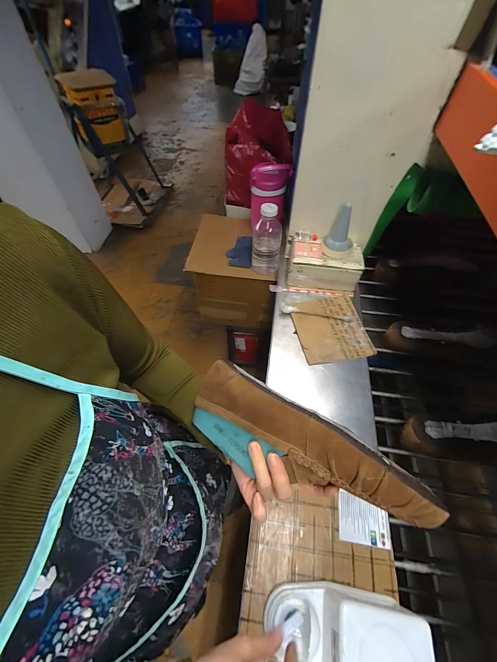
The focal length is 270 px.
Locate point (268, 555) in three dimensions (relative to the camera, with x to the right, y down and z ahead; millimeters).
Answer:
(32, 367, 448)

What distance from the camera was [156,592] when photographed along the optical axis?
1.027 feet

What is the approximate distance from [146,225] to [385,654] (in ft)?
8.62

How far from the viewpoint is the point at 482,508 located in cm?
52.9

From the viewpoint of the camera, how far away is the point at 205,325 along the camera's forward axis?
1730mm

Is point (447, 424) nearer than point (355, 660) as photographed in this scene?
No

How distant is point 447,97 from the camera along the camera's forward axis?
0.52 m

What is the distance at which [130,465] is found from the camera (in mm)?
207

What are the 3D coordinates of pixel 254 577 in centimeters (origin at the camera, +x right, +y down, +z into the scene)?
(0.9, 38.8, 43.2)

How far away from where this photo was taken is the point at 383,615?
0.34m

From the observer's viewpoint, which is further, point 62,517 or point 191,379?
point 191,379

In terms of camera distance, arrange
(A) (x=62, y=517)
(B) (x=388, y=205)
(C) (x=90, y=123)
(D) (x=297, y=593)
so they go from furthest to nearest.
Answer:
(C) (x=90, y=123)
(B) (x=388, y=205)
(D) (x=297, y=593)
(A) (x=62, y=517)

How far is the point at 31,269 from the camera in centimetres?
17.7

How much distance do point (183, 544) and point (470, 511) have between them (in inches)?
21.68

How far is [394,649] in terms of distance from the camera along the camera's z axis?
0.32 m

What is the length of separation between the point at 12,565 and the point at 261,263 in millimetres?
903

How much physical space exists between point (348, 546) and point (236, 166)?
45.40 inches

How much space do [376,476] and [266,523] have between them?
11.84 inches

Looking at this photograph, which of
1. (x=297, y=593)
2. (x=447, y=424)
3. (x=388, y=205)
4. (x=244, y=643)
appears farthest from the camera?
(x=388, y=205)

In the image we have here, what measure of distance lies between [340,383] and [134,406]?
507 mm

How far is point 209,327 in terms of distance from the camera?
171.4cm

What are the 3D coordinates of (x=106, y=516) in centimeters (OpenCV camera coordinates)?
(-10.4, 13.6, 20.1)

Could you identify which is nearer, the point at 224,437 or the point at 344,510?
the point at 224,437
